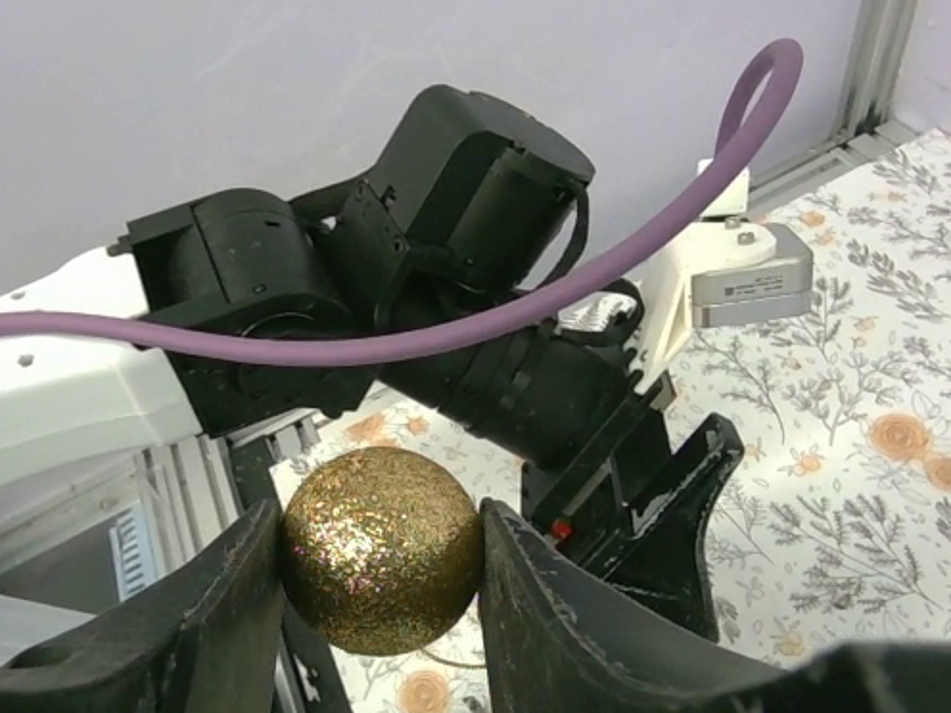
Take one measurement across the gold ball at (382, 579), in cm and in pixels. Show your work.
Actual size ~ 3.6 cm
Opposite edges: (382, 447), (382, 654)
Apparent size = 654 - 447 = 207 px
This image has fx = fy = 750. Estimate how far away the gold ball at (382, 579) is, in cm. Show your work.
Depth = focal length * actual size / apparent size = 750 * 3.6 / 207 = 13.0 cm
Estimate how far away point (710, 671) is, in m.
0.033
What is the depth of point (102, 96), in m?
0.498
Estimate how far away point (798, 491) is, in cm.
55.6
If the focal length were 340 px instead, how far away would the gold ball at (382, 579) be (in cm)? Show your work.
Depth = focal length * actual size / apparent size = 340 * 3.6 / 207 = 5.9 cm
